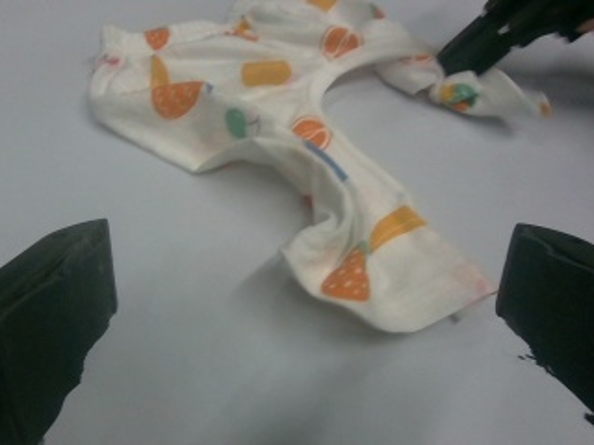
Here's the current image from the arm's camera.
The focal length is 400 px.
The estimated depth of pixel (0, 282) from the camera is 6 centimetres.
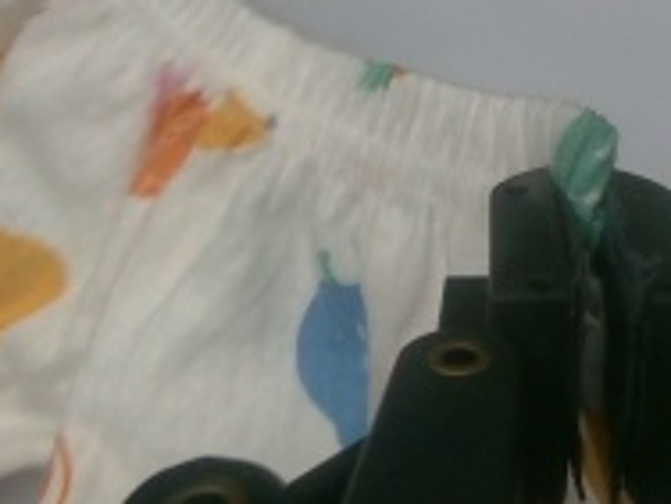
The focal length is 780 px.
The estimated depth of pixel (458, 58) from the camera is 27 centimetres.
